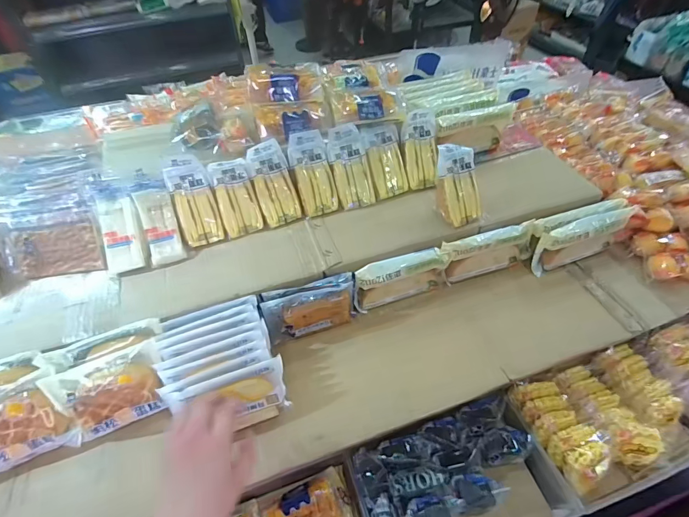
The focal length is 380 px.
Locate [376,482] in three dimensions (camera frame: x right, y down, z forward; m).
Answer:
(0.049, 0.346, 0.587)

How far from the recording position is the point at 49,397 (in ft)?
1.63

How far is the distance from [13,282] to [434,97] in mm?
830

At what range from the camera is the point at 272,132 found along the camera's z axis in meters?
0.65

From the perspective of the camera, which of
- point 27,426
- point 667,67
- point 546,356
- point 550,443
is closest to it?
point 27,426

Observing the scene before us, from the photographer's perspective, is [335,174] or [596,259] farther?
[596,259]

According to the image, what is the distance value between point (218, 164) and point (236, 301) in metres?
0.23

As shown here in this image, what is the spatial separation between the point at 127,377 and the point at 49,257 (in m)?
0.26

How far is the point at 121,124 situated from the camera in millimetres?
784

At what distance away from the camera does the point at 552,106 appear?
0.91 meters

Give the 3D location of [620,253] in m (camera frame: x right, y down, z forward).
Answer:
(0.530, -0.010, 0.729)

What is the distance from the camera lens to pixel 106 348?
0.53 m

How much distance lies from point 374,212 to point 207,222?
0.972ft

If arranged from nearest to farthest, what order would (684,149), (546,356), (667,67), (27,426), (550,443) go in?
1. (27,426)
2. (550,443)
3. (546,356)
4. (684,149)
5. (667,67)

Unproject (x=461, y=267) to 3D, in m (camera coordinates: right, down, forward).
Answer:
(0.213, 0.016, 0.694)

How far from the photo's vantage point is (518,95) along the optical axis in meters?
0.95

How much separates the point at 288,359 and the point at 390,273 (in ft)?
0.72

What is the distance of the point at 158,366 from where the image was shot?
0.52 meters

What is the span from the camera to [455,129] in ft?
2.41

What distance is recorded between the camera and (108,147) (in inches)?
26.79

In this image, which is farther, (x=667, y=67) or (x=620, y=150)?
(x=667, y=67)

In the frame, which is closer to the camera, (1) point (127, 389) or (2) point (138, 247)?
(1) point (127, 389)

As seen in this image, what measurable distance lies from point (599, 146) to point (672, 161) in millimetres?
138
